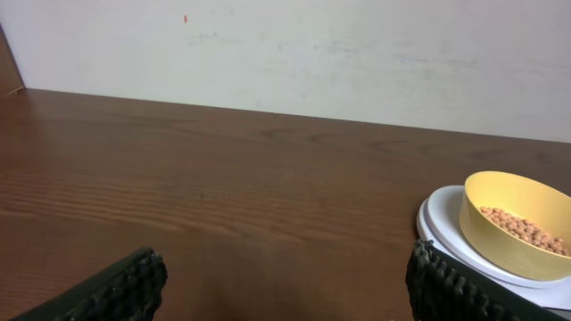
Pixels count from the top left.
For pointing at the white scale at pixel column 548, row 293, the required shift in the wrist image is down.
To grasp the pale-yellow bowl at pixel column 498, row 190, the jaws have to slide right.
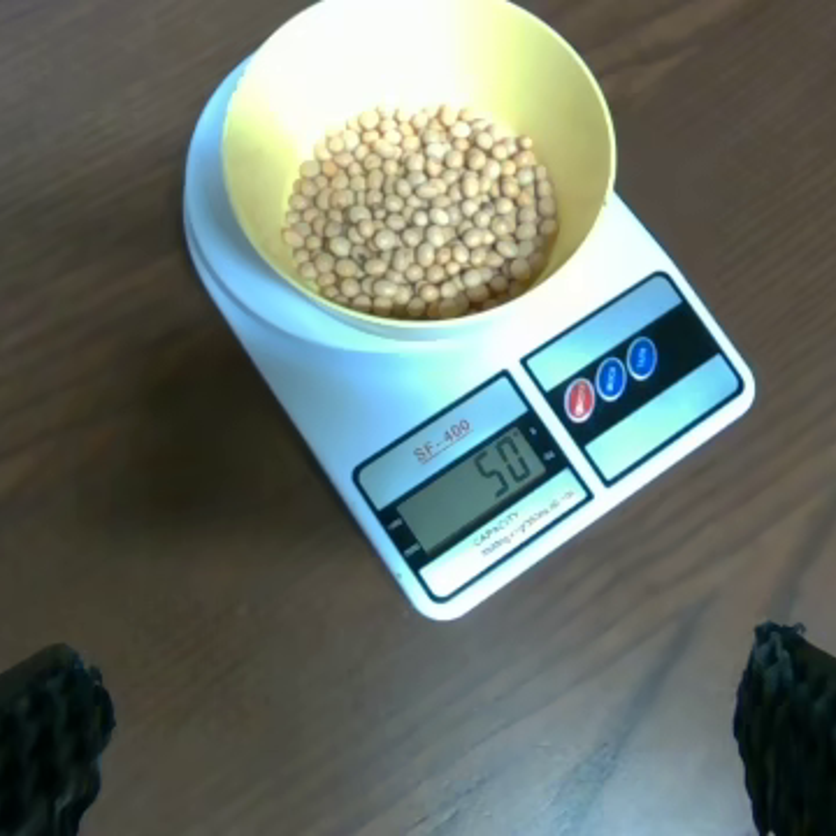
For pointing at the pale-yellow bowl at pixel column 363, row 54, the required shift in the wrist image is up.
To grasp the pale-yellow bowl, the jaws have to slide left.
